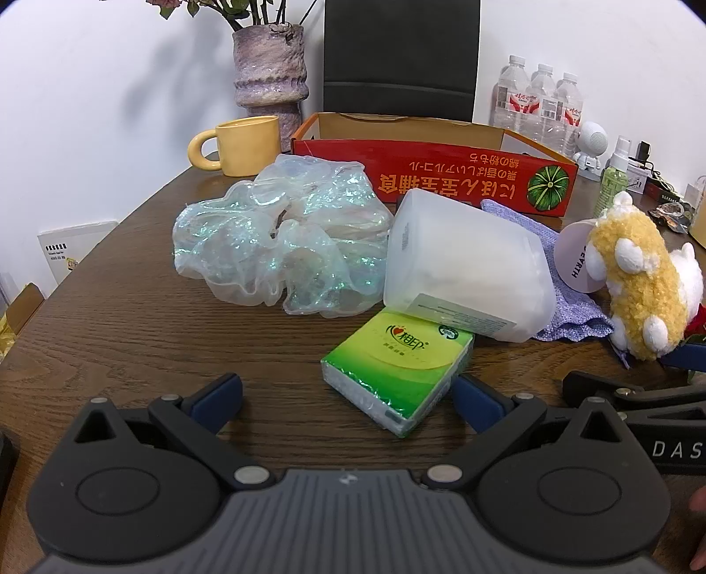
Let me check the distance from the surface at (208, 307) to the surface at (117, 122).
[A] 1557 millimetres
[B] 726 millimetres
B
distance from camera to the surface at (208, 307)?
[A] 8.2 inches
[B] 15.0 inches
A
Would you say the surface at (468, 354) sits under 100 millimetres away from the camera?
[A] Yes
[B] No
B
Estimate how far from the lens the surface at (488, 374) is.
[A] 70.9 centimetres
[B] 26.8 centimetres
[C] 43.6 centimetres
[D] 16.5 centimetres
D
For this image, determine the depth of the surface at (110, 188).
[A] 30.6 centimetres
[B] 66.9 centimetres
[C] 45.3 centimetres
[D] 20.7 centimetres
B
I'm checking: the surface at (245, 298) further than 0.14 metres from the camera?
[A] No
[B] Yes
B
